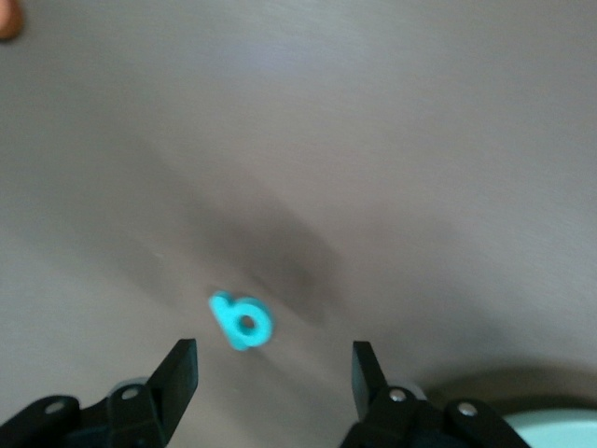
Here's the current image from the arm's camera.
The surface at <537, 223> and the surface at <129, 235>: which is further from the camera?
The surface at <129, 235> lies farther out.
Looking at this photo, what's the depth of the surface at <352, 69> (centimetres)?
15.9 centimetres.
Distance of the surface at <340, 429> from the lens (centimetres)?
The surface at <340, 429> sits about 20.0 centimetres away.
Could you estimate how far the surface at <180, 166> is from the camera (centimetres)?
Approximately 17.8 centimetres.
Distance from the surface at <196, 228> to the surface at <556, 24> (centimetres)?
It's about 18.2 centimetres.
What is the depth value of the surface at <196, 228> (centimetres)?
I'd say 18.4 centimetres.
